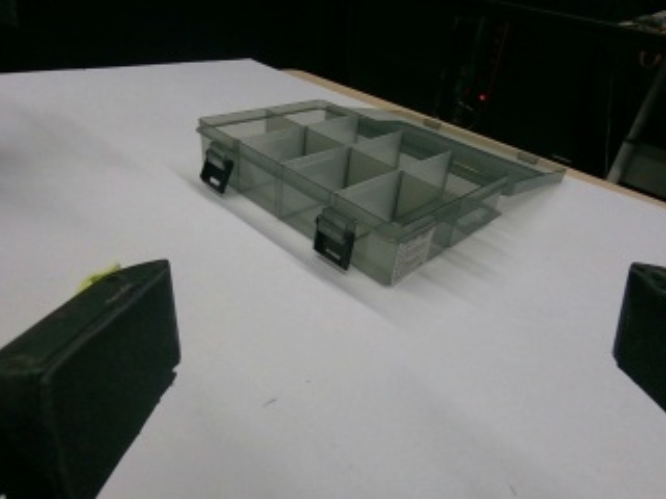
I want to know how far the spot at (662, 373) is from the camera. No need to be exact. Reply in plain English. About 7 cm from the camera.
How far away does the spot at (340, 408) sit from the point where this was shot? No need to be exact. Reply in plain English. Maybe 19 cm.
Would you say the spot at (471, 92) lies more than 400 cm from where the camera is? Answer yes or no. No
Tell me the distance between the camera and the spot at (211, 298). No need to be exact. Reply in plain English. The depth is 24 cm.
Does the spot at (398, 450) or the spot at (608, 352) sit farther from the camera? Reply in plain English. The spot at (608, 352) is more distant.
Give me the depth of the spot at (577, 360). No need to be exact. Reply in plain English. It's roughly 22 cm from the lens.
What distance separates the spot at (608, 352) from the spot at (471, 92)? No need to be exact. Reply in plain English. It comes to 173 cm.
